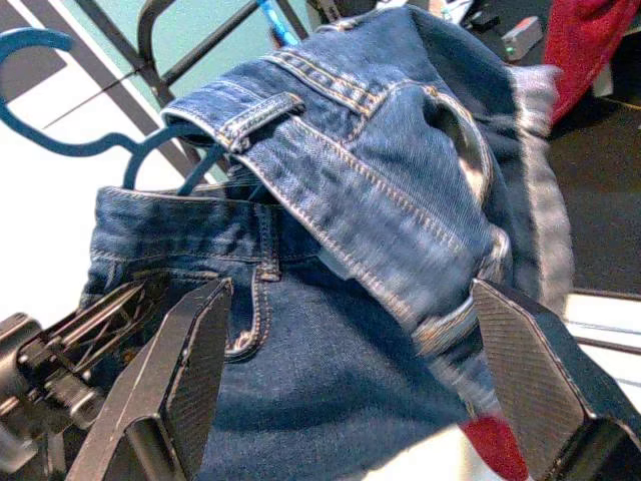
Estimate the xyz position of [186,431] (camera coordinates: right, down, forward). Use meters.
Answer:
(-0.025, 0.037, 0.076)

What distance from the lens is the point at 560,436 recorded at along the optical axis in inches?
2.88

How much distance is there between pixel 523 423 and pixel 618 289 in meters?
0.928

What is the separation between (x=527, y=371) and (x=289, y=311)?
0.126 m

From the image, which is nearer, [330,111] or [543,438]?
[543,438]

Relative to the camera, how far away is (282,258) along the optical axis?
0.199 meters

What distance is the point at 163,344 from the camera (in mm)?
81

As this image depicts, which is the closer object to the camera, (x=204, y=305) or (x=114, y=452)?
(x=114, y=452)

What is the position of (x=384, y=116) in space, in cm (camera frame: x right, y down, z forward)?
(2.8, -5.1, 17.6)

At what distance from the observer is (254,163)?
16.1 cm

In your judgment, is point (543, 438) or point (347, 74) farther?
point (347, 74)

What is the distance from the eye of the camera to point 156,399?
0.229 ft

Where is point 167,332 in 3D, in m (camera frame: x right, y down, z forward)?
(-0.031, 0.020, 0.084)

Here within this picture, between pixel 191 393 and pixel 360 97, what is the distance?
144 mm

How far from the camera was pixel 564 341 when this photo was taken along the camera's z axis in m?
0.079

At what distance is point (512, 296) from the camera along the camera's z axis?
0.321 feet

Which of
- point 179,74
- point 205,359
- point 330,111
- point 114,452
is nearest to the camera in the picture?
point 114,452

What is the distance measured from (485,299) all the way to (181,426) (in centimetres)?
7.9

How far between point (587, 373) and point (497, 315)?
0.028 m

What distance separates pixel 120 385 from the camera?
7.3 centimetres

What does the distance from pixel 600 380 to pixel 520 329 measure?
0.062 feet

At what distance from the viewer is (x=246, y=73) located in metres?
0.184

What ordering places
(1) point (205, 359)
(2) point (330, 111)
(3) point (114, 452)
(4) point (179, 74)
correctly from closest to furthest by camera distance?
1. (3) point (114, 452)
2. (1) point (205, 359)
3. (2) point (330, 111)
4. (4) point (179, 74)
